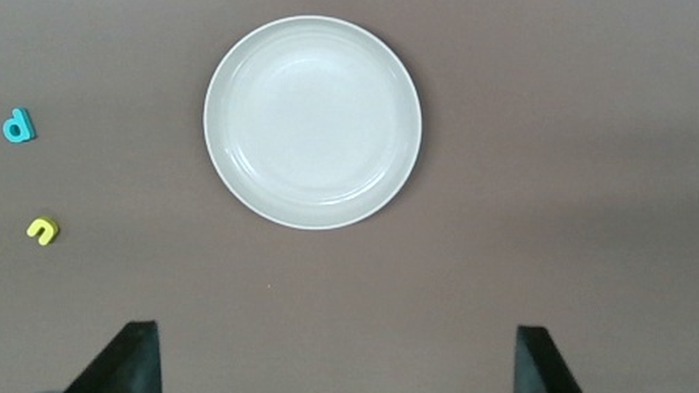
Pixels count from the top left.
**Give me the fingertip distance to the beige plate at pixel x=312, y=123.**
~41.0 centimeters

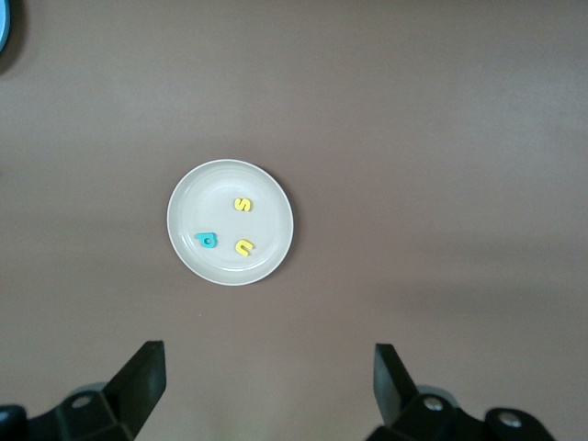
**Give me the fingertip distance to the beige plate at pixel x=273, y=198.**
~39.5 centimeters

